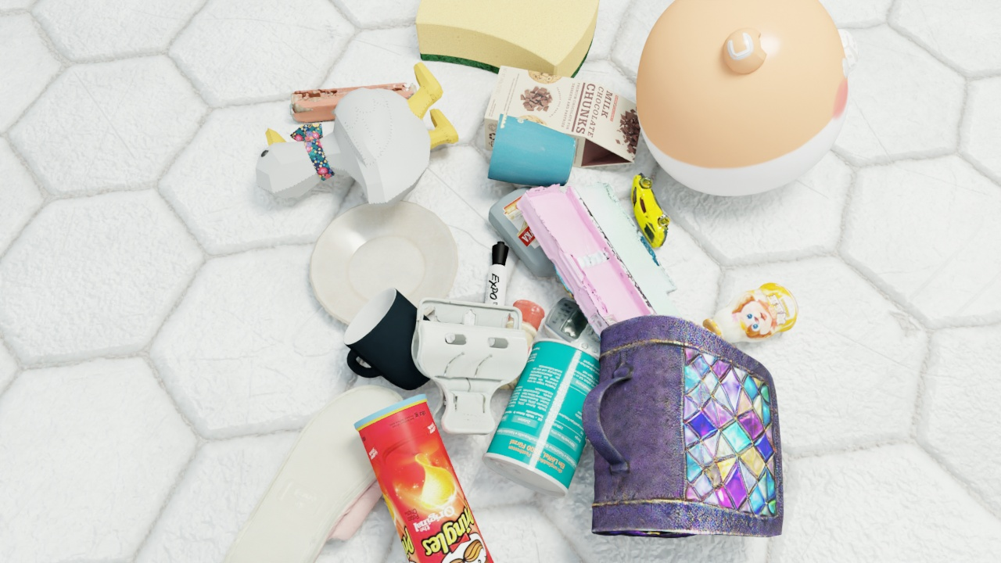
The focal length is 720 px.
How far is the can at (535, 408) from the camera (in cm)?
79.5
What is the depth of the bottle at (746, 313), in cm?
86.4
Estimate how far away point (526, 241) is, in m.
0.90
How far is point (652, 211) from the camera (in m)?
0.93
